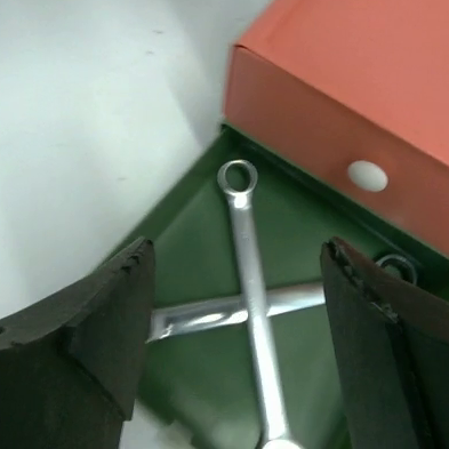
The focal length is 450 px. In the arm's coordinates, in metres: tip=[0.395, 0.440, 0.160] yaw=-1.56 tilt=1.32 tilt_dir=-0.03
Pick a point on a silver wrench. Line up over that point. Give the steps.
Silver wrench: pixel (240, 209)
Going straight down, the gripper lands at: (202, 327)
Gap right in the picture ~ 0.024 m
Gap up in the picture ~ 0.080 m
Picture right, in the arm's axes = (cos(yaw), sin(yaw)) = (cos(-1.56), sin(-1.56)) = (0.011, -1.000)
Picture up, in the arm's axes = (-sin(yaw), cos(yaw)) = (1.000, 0.011)
Move = gap right * picture right + gap up * picture up = 0.024 * (0.011, -1.000) + 0.080 * (1.000, 0.011) = (0.080, -0.023) m
Goal = tip + move = (0.395, 0.440) + (0.080, -0.023) = (0.475, 0.417) m
Length of the move = sqrt(0.080**2 + (-0.023)**2) = 0.083 m
Lined up already (within 0.02 m)? 0.083 >= 0.02, so no
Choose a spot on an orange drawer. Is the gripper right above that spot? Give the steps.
Orange drawer: pixel (430, 51)
Going straight down, the gripper lands at: (202, 327)
Gap right in the picture ~ 0.107 m
Gap up in the picture ~ 0.121 m
Picture right, in the arm's axes = (cos(yaw), sin(yaw)) = (cos(-1.56), sin(-1.56)) = (0.011, -1.000)
Picture up, in the arm's axes = (-sin(yaw), cos(yaw)) = (1.000, 0.011)
Move = gap right * picture right + gap up * picture up = 0.107 * (0.011, -1.000) + 0.121 * (1.000, 0.011) = (0.122, -0.106) m
Goal = tip + move = (0.395, 0.440) + (0.122, -0.106) = (0.517, 0.334) m
Length of the move = sqrt(0.122**2 + (-0.106)**2) = 0.162 m
Lined up (within 0.02 m)? 0.162 >= 0.02, so no
